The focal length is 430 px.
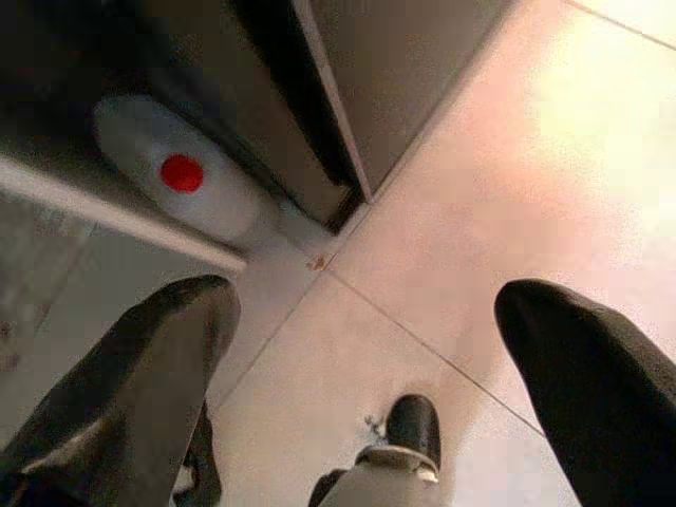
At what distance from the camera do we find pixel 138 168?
0.485m

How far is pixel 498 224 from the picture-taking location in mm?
620

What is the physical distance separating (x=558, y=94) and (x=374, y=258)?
37.6 centimetres

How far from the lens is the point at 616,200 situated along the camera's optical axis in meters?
0.595

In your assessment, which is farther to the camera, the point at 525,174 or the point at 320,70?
the point at 525,174

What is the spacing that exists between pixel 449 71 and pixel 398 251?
10.44 inches

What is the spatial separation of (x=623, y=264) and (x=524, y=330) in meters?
0.600

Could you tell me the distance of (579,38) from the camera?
65.1 centimetres

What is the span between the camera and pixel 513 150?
63.4 cm

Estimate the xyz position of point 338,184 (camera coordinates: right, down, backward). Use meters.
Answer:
(0.000, -0.084, -0.538)

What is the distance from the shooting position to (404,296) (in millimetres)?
630

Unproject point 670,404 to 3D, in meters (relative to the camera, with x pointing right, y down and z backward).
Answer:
(0.046, 0.021, -0.058)

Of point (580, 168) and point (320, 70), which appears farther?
point (580, 168)

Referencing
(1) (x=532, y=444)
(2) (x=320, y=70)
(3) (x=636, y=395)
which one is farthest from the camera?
(1) (x=532, y=444)

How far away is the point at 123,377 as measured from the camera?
2.42 inches

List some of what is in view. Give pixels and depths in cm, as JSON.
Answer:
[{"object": "red-capped jug", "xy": [190, 186], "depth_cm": 47.2}]

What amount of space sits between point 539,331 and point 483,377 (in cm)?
55.0

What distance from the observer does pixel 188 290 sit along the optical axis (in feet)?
0.275
